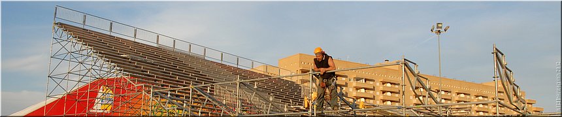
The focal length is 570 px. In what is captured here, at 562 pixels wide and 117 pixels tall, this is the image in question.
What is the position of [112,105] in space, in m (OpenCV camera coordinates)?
(-6.74, 1.88, 22.73)

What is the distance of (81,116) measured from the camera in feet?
75.2

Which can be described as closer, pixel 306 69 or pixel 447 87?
pixel 306 69

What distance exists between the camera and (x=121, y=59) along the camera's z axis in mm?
22578

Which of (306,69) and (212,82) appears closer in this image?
(212,82)

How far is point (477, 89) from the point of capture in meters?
67.0

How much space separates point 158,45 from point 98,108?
17.8ft

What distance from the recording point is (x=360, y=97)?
173 ft

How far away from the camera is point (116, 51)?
23359 millimetres

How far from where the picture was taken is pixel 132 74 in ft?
71.7

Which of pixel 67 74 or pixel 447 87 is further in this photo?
pixel 447 87

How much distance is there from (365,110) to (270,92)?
569 inches

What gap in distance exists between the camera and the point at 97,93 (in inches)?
940

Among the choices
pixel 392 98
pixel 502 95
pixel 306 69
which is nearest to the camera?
pixel 306 69

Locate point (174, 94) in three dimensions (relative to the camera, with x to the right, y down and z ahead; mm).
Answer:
(-3793, 1284, 20359)

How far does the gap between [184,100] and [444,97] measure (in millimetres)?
46403

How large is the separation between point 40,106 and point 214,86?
24.5 feet

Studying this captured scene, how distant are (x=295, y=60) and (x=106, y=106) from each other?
81.3 ft

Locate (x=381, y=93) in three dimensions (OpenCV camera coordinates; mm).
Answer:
(9880, 3389, 55781)

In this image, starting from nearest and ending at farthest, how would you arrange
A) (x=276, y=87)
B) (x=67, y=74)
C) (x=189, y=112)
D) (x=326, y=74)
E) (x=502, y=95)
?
(x=326, y=74)
(x=189, y=112)
(x=67, y=74)
(x=276, y=87)
(x=502, y=95)

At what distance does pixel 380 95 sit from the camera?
55.4 m

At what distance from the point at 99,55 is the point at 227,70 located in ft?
28.9

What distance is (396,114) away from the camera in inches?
750
